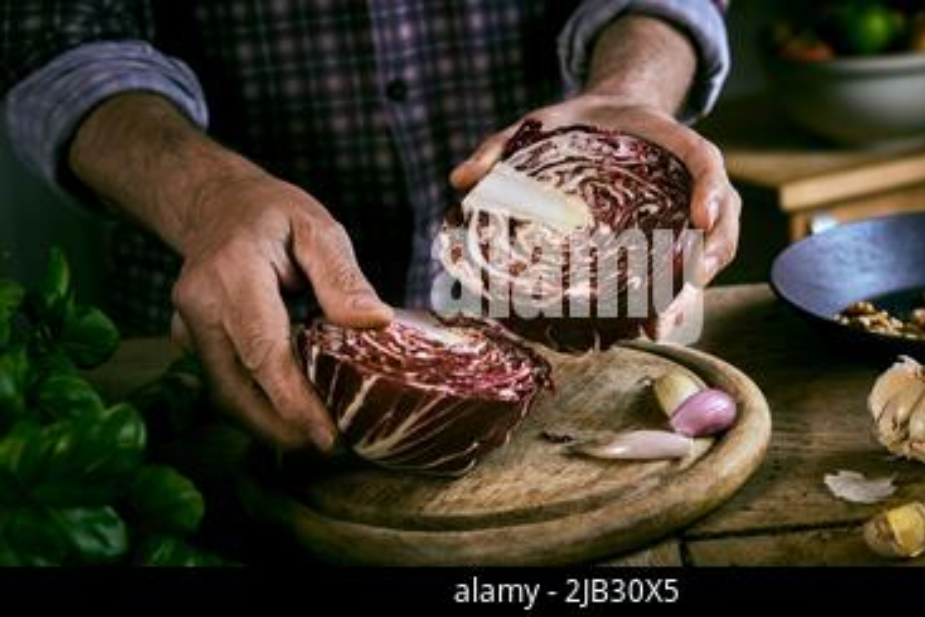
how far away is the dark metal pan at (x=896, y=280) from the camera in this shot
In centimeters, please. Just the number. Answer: 155.6
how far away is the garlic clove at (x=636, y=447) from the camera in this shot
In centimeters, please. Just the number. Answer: 132.3
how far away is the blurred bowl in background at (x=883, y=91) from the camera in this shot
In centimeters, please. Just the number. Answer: 220.9
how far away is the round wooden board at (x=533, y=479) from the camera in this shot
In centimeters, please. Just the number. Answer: 130.1
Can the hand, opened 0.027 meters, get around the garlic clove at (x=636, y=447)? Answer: Yes.
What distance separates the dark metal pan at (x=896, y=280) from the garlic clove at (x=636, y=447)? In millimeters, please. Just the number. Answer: 301
